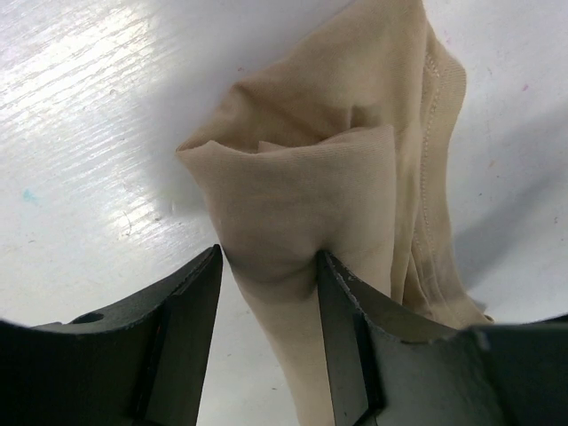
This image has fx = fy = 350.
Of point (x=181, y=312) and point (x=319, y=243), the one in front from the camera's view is point (x=181, y=312).
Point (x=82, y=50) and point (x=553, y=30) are 8.2 in apart.
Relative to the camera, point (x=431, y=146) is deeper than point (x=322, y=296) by 1.7 in.
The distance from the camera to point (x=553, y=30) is 6.5 in.
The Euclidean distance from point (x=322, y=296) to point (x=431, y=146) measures 3.9 in.
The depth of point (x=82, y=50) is 4.9 in.
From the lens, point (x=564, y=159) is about 8.0 in away.
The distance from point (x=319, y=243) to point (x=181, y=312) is 3.1 in.
